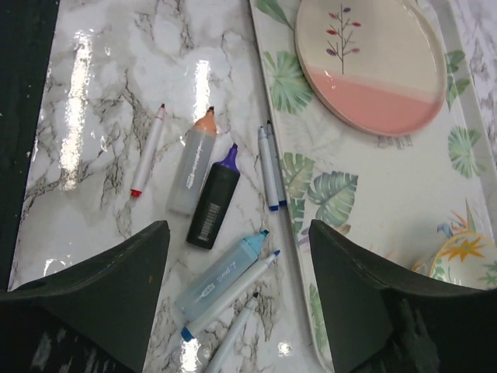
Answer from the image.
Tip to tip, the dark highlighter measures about 9.8 centimetres.
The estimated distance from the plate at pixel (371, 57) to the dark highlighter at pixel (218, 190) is 24.6 centimetres.
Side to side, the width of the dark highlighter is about 2.5 centimetres.
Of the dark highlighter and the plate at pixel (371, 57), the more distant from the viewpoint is the plate.
